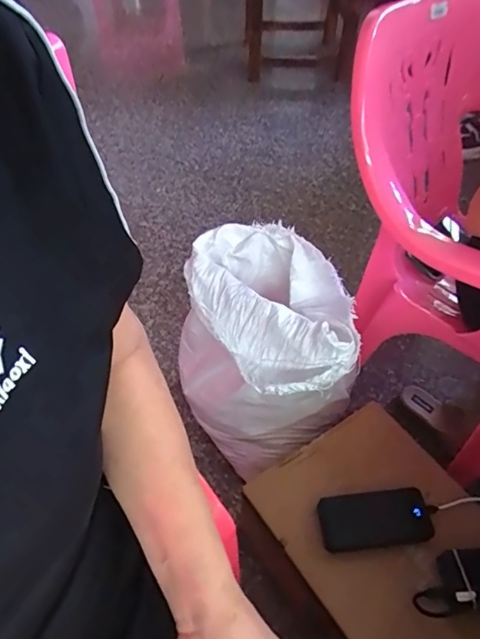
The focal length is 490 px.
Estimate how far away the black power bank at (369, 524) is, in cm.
71.2
